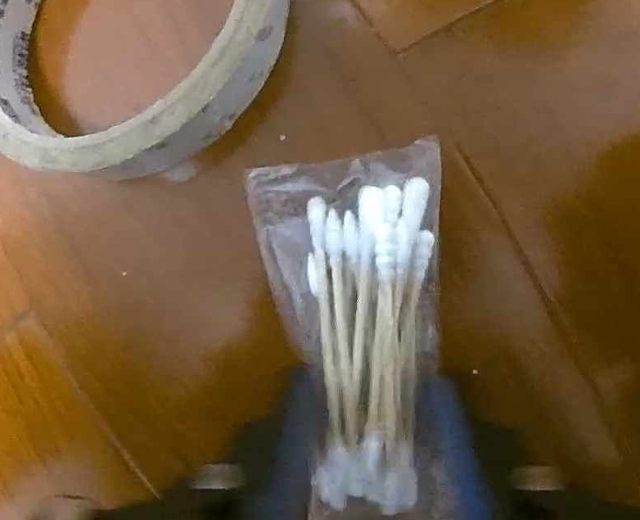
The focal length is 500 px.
### distance camera point (12, 120)
Measure in mm. Write numbers in words.
ninety-seven millimetres

### Does point (110, 120) lie beyond 61 millimetres of the camera?
yes

### Assess if point (292, 462) is at a larger distance from the camera than point (251, 330).
no

### Estimate the distance that separates point (12, 120) and point (0, 514). Measure in mm. Write numbers in words.
one hundred twenty-two millimetres

### Taking depth into account, what's the distance between point (110, 120) and point (547, 326) (mm)? Write numbers in words.
one hundred seventeen millimetres

### i need the depth for point (0, 514)
Measure in mm. Write numbers in words.
one hundred twenty-five millimetres

